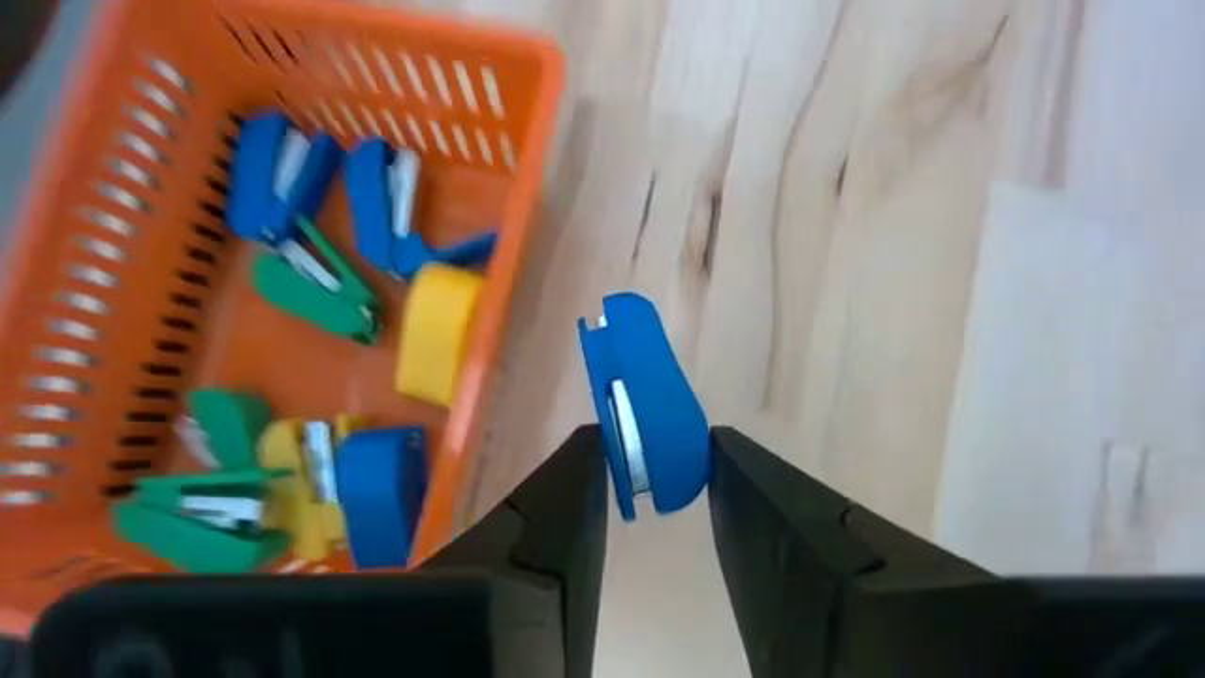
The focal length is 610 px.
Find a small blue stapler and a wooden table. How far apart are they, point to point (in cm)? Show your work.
Small blue stapler: pixel (641, 403), depth ≈ 10.7 cm
Wooden table: pixel (904, 283), depth ≈ 18.3 cm
Difference across the image ≈ 8.9 cm
Depth difference = 18.3 - 10.7 = 7.6 cm
Distance = √(difference across the image² + depth difference²) = √(8.9² + 7.6²) = 11.7 cm
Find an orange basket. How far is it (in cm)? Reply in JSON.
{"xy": [113, 283], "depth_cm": 15.7}
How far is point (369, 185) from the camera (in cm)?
17.5
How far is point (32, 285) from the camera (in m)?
0.141
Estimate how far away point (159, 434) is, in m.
0.177
